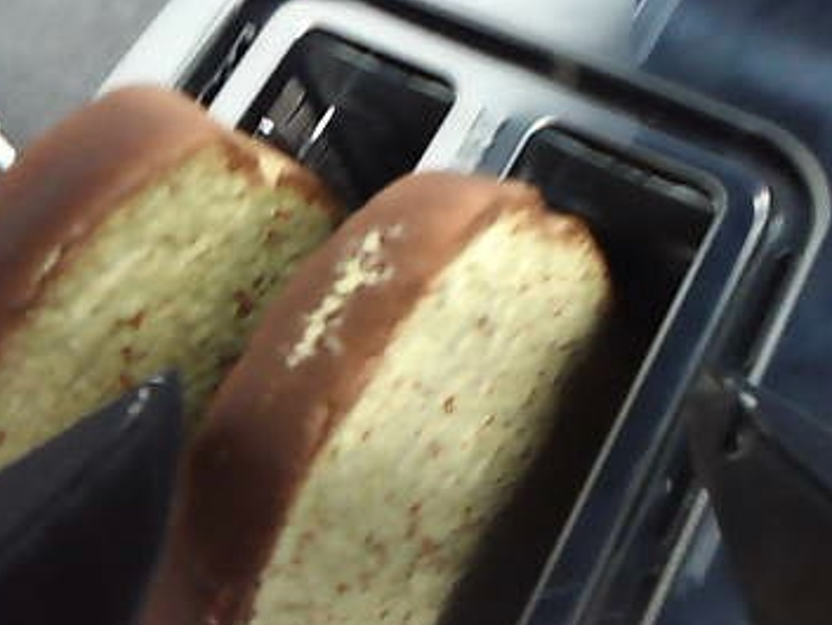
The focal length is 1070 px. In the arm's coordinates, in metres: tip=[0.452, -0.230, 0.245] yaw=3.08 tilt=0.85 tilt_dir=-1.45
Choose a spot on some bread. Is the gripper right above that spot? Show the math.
Bread: pixel (387, 404)
Going straight down, the gripper lands at: (497, 478)
Error right in the image ≈ -0.009 m
Error up in the image ≈ 0.003 m
Image right, in the arm's axes = (cos(yaw), sin(yaw)) = (cos(3.08), sin(3.08)) = (-0.998, 0.062)
Image up, in the arm's axes = (-sin(yaw), cos(yaw)) = (-0.062, -0.998)
Move = error right · image right + error up · image up = -0.009 · (-0.998, 0.062) + 0.003 · (-0.062, -0.998) = (0.009, -0.004) m
Target = tip + move = (0.452, -0.230) + (0.009, -0.004) = (0.461, -0.234) m
Distance to move = √(0.009² + (-0.004)²) = 0.010 m
Lined up (within 0.02 m)? 0.010 < 0.02, so yes
